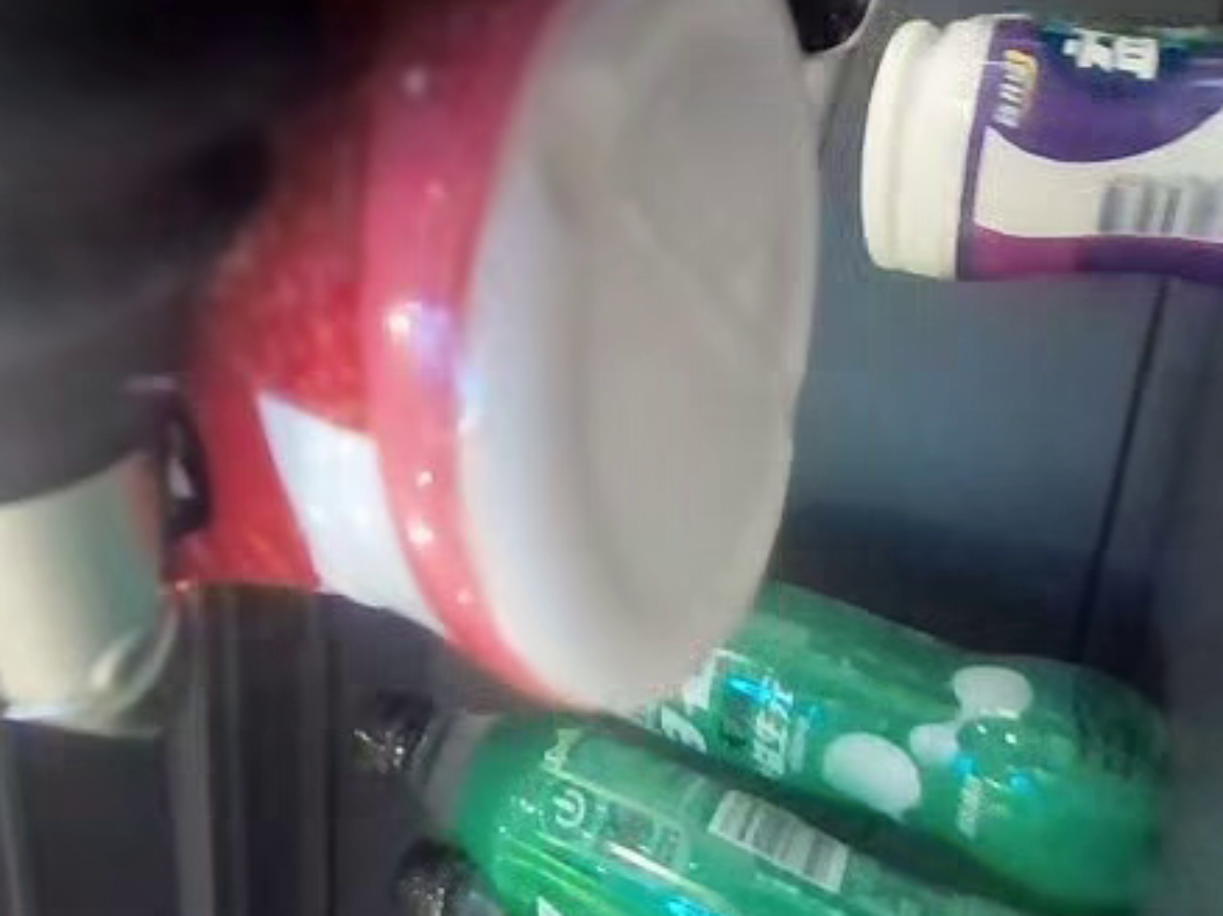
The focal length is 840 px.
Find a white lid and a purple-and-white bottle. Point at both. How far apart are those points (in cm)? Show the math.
White lid: pixel (568, 300), depth: about 6.5 cm
Purple-and-white bottle: pixel (1140, 171), depth: about 16.6 cm
Gap across the image: about 12.6 cm
Depth gap = 16.6 - 6.5 = 10.1 cm
Distance = sqrt(gap across the image^2 + depth gap^2) = sqrt(12.6^2 + 10.1^2) = 16.1 cm
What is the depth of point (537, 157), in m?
0.065
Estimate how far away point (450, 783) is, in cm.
28.0
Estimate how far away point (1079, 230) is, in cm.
17.7
